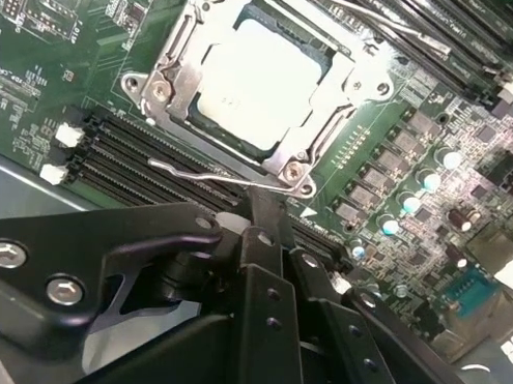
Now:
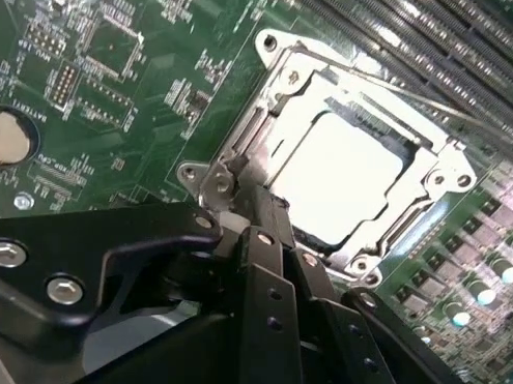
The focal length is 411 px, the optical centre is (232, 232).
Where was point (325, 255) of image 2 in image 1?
[259, 162]
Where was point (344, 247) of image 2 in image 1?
[275, 154]
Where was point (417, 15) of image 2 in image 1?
out of view
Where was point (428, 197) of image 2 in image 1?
[351, 104]
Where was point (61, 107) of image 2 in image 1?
[14, 19]
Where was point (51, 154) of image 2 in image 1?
[7, 66]
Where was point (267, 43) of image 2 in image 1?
out of view
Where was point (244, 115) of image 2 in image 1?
[175, 23]
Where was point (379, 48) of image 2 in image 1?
out of view
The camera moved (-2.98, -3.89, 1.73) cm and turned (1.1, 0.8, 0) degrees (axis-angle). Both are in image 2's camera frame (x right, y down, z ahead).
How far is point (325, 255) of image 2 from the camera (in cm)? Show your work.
Same point in image 1: (259, 162)
Lens distortion: small
With the camera's turn undone = (259, 162) rotated by (-1.1, -0.8, 0) degrees = (253, 170)
Parallax in y = 170 - 255 = -85 px
Pixels from centre = 170 - 232 = -62 px
Depth = (focal length * move down - pixels from centre * move ahead) / parallax = (411 * (-3.89) - (-62) * 1.73) / (-85) = (-1598.79 - (-107.26)) / (-85) = -1491.53 / (-85) = 17.5 cm
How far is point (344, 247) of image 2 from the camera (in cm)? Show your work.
Same point in image 1: (275, 154)
Lens distortion: small
With the camera's turn undone = (275, 154) rotated by (-1.1, -0.8, 0) degrees = (269, 162)
Parallax in y = 162 - 247 = -85 px
Pixels from centre = 162 - 232 = -70 px
Depth = (focal length * move down - pixels from centre * move ahead) / parallax = (411 * (-3.89) - (-70) * 1.73) / (-85) = (-1598.79 - (-121.1)) / (-85) = -1477.69 / (-85) = 17.4 cm
